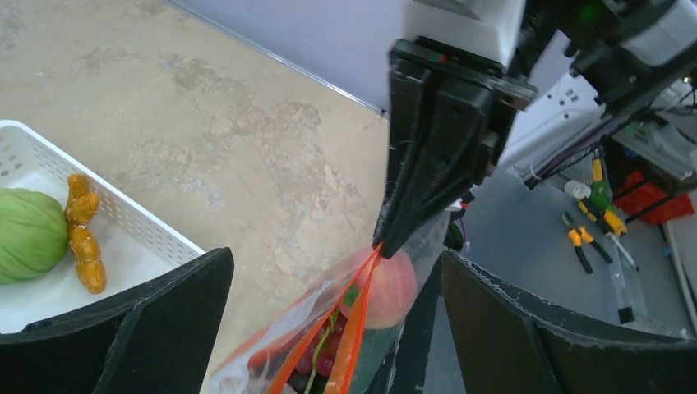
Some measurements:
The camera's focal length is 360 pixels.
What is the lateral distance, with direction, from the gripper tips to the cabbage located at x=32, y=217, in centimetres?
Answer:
left by 30.9
